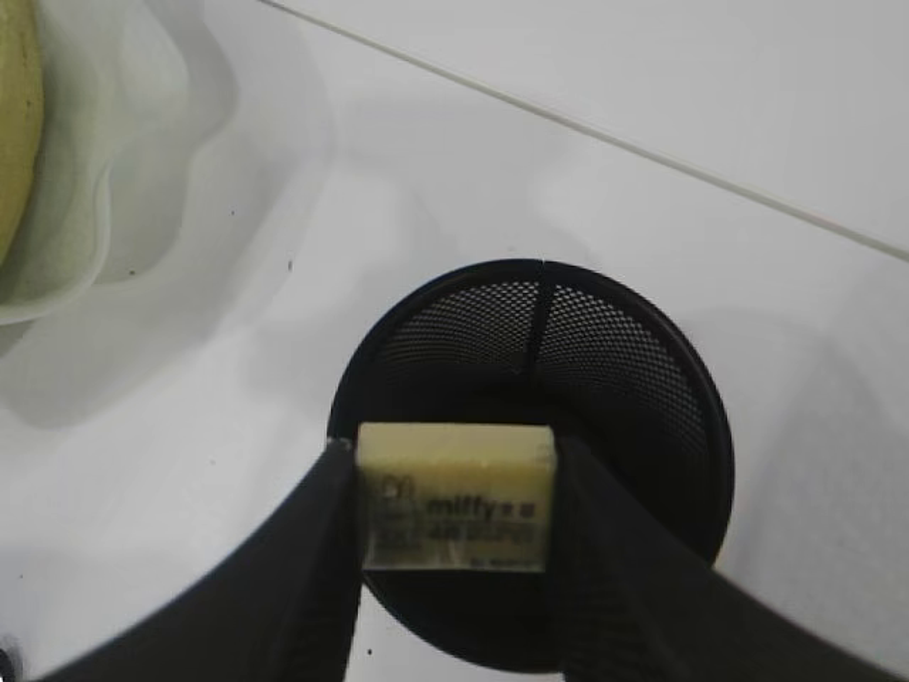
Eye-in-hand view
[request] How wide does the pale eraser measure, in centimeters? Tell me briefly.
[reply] 2.9 centimeters, roughly.
